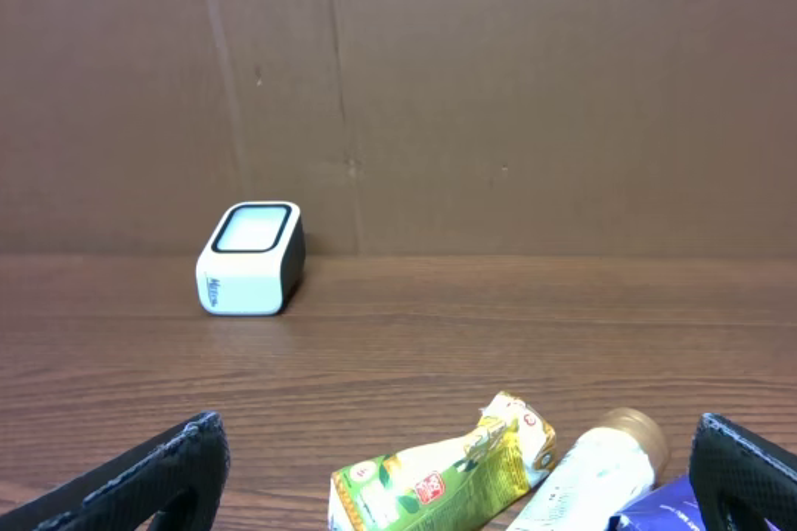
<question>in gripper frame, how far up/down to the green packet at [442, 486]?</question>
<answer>down 14.1 cm</answer>
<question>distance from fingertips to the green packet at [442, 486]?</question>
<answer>17.8 cm</answer>
